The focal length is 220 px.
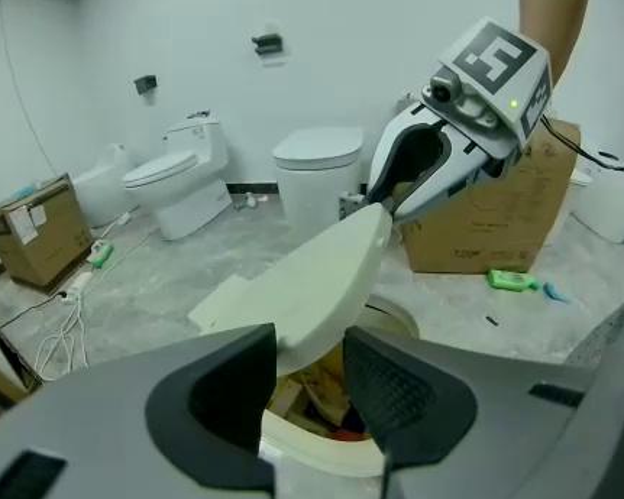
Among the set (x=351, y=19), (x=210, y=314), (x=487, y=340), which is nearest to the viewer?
(x=210, y=314)

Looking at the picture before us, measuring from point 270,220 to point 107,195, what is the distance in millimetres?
1491

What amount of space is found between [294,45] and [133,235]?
172.9 centimetres

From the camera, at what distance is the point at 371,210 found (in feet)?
0.66

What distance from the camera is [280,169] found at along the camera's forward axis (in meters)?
0.80

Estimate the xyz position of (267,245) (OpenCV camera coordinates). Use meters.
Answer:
(-0.236, -0.021, 1.146)

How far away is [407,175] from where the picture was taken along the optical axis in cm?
22.3

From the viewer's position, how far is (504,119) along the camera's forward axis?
12.0 cm

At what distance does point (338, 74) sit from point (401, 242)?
1131mm

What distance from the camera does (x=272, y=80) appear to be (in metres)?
1.23

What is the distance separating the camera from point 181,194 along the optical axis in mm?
1155

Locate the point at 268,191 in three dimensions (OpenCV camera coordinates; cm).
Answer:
(-35.6, -46.9, 173.2)

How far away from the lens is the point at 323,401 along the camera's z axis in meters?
0.46

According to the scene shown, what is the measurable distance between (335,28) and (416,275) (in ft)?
4.99

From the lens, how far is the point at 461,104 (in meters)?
0.14

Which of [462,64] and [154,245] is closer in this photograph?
[462,64]

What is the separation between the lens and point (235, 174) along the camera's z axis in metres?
1.72

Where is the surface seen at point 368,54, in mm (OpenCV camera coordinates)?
(362, -1213, 1042)

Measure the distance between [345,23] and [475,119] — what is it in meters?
1.52

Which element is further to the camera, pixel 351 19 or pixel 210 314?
pixel 351 19

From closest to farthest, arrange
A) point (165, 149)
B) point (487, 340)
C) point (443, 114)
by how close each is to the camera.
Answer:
point (443, 114) → point (487, 340) → point (165, 149)

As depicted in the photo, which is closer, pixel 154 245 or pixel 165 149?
pixel 154 245

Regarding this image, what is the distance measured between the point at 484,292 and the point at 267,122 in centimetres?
164.7
